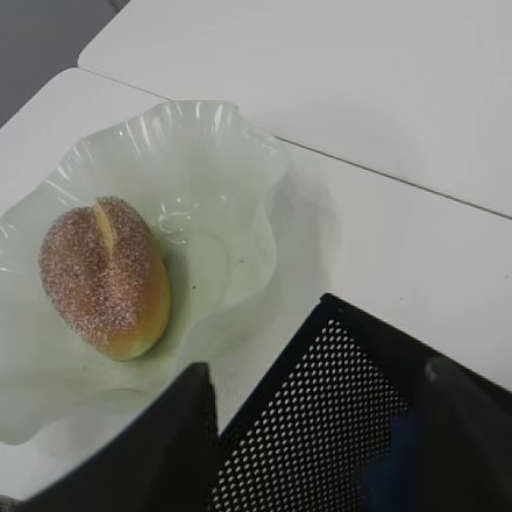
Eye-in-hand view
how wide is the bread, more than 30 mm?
yes
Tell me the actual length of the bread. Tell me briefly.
My estimate is 94 mm.
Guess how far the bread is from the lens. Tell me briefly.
305 mm or so.
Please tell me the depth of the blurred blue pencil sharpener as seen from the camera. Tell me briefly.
That's 208 mm.
